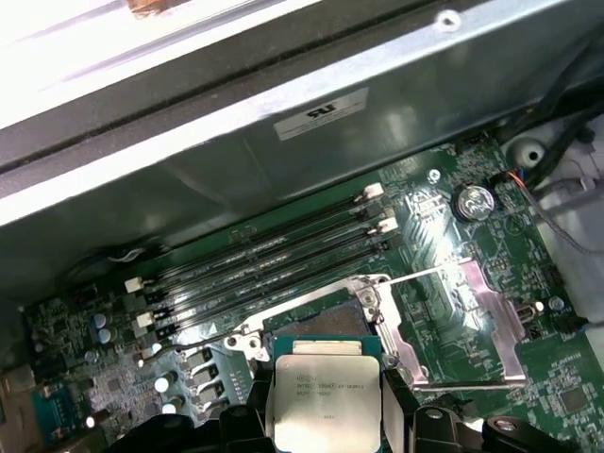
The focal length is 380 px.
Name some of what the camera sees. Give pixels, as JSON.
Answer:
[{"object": "cover", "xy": [500, 322]}]

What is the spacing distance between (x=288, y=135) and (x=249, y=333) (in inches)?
5.10

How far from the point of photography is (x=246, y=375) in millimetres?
215

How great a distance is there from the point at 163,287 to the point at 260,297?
0.189 ft

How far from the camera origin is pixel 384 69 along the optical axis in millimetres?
75

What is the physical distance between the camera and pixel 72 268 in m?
0.184

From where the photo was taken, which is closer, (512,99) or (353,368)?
(353,368)

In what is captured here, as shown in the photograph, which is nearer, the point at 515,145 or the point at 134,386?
the point at 134,386

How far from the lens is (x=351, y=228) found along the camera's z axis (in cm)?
21.9

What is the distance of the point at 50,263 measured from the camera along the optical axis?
166mm

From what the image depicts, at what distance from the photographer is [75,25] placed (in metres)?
0.260

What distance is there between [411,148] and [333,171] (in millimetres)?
52

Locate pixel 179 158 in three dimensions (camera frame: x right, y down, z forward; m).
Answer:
(-0.025, -0.015, 0.078)

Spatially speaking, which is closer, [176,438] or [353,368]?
[176,438]

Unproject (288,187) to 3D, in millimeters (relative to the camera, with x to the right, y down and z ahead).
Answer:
(-7, -23, 197)

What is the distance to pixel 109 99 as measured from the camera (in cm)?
7.5

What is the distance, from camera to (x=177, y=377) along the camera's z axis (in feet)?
0.711

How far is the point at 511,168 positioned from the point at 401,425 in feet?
0.615
